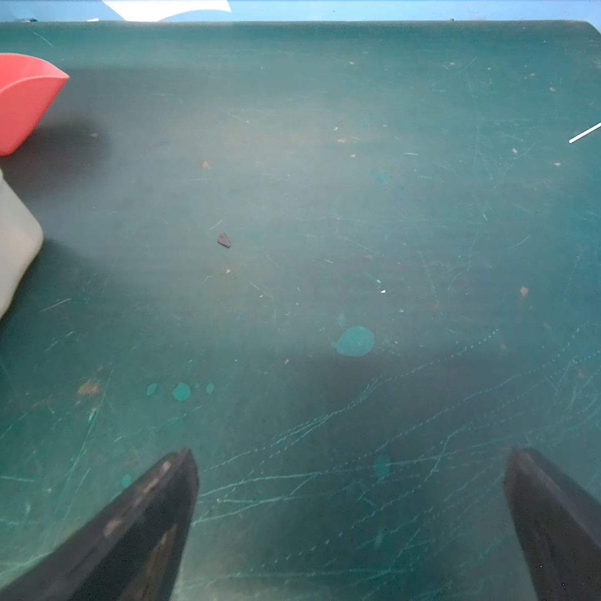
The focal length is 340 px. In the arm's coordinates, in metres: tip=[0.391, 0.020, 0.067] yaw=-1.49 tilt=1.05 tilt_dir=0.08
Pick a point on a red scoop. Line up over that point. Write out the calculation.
Red scoop: pixel (3, 99)
Where the gripper would land: (345, 497)
Offset right in the image ≈ -0.227 m
Offset up in the image ≈ 0.205 m
Image right, in the arm's axes = (cos(yaw), sin(yaw)) = (cos(-1.49), sin(-1.49)) = (0.081, -0.997)
Image up, in the arm's axes = (-sin(yaw), cos(yaw)) = (0.997, 0.081)
Move = offset right × image right + offset up × image up = -0.227 × (0.081, -0.997) + 0.205 × (0.997, 0.081) = (0.186, 0.243) m
Target = tip + move = (0.391, 0.020) + (0.186, 0.243) = (0.577, 0.263) m
Length of the move = √(0.186² + 0.243²) = 0.306 m
Lined up before the move (within 0.02 m)? 0.306 ≥ 0.02, so no
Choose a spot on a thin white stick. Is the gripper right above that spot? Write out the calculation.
Thin white stick: pixel (597, 127)
Where the gripper would land: (345, 497)
Offset right in the image ≈ 0.199 m
Offset up in the image ≈ 0.242 m
Image right, in the arm's axes = (cos(yaw), sin(yaw)) = (cos(-1.49), sin(-1.49)) = (0.081, -0.997)
Image up, in the arm's axes = (-sin(yaw), cos(yaw)) = (0.997, 0.081)
Move = offset right × image right + offset up × image up = 0.199 × (0.081, -0.997) + 0.242 × (0.997, 0.081) = (0.257, -0.179) m
Target = tip + move = (0.391, 0.020) + (0.257, -0.179) = (0.648, -0.159) m
Length of the move = √(0.257² + (-0.179)²) = 0.313 m
Lined up (within 0.02 m)? 0.313 ≥ 0.02, so no
